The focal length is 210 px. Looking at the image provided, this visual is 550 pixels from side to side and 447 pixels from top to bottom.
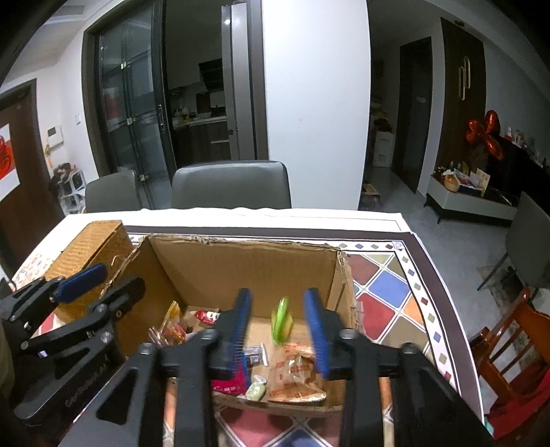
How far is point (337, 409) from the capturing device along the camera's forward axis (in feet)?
0.287

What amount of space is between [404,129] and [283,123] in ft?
8.008

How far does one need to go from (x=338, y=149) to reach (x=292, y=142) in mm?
275

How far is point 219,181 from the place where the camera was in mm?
591

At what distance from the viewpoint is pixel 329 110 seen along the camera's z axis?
1.008 m

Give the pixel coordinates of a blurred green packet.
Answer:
[282,320]

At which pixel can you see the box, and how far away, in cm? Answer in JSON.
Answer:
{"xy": [241, 261], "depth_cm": 22.6}

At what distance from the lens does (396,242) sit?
43.6 centimetres

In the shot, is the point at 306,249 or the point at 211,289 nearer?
the point at 306,249

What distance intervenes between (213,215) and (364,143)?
1.005m

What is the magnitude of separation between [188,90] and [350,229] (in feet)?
12.313

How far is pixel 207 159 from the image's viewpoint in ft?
10.411

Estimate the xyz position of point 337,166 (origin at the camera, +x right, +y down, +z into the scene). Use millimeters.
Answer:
(359, -427, 1214)

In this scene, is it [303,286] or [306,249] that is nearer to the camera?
[306,249]

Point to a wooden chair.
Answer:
(509,354)

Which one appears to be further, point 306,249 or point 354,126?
point 354,126

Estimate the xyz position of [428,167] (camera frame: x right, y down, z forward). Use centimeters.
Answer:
(171.7, -78.6, 188.0)

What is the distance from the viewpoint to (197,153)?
3120mm

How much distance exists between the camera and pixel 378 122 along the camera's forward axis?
277.7 centimetres

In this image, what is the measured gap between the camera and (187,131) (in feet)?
9.498
